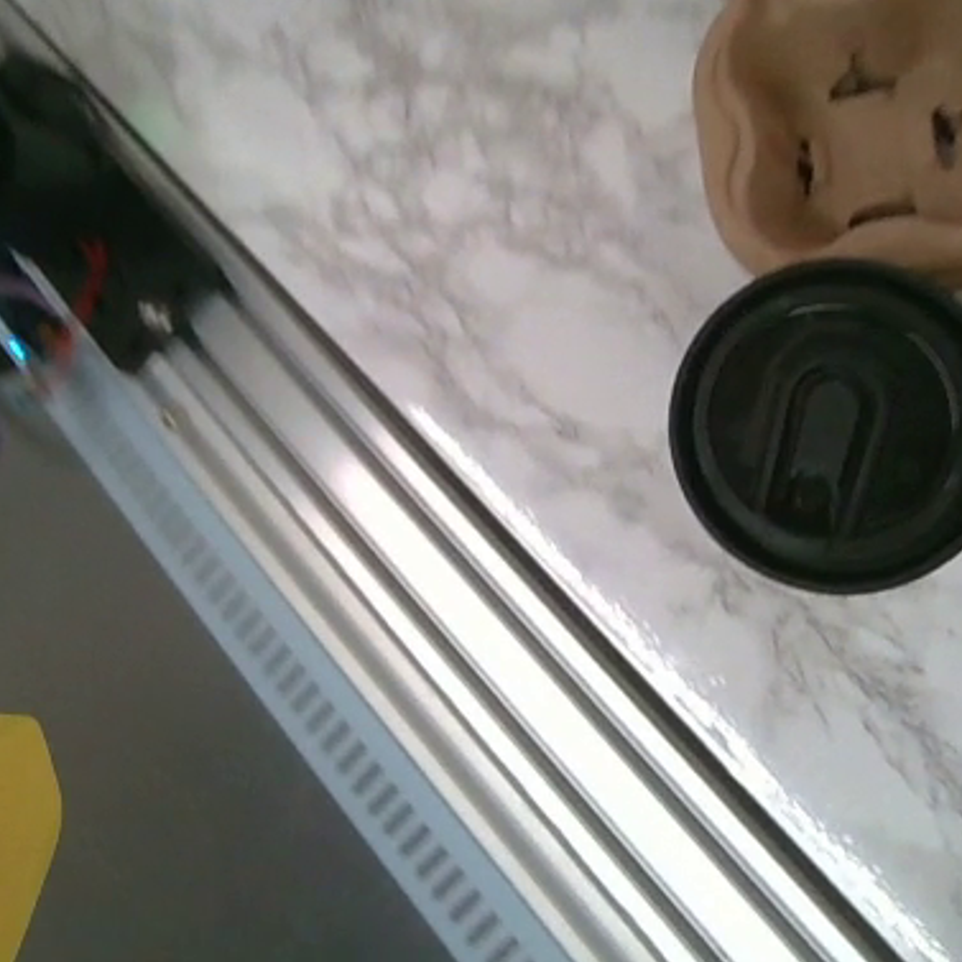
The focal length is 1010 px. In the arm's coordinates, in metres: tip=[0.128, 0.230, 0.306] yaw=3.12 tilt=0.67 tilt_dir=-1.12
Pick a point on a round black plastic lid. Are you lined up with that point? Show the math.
Round black plastic lid: at (840, 419)
Going straight down, the gripper lands at: (823, 600)
Offset right in the image ~ 0.017 m
Offset up in the image ~ 0.051 m
Image right, in the arm's axes = (cos(yaw), sin(yaw)) = (cos(3.12), sin(3.12)) = (-1.000, 0.022)
Image up, in the arm's axes = (-sin(yaw), cos(yaw)) = (-0.022, -1.000)
Move = offset right * image right + offset up * image up = 0.017 * (-1.000, 0.022) + 0.051 * (-0.022, -1.000) = (-0.018, -0.051) m
New position = tip + move = (0.128, 0.230) + (-0.018, -0.051) = (0.110, 0.179) m
Length of the move = sqrt((-0.018)**2 + (-0.051)**2) = 0.054 m
Lined up (within 0.02 m)? 0.054 >= 0.02, so no
